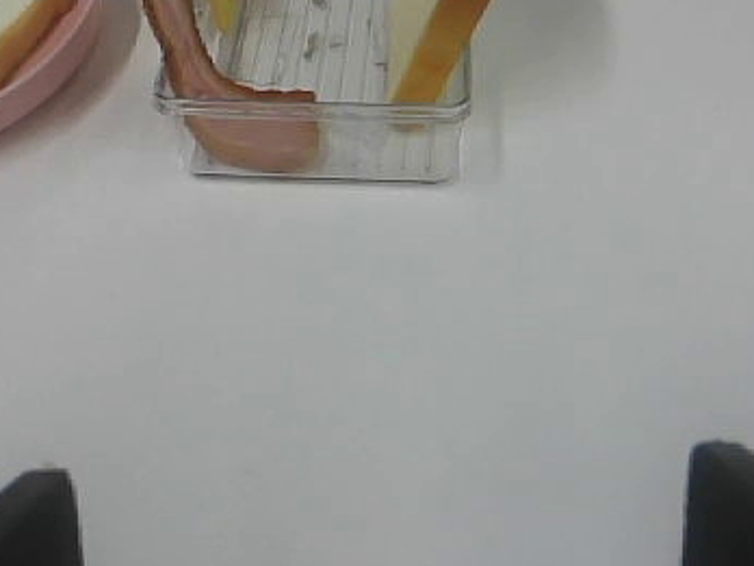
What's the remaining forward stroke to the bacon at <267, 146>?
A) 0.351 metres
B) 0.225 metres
A)
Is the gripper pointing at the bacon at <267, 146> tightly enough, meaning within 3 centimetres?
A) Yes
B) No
B)
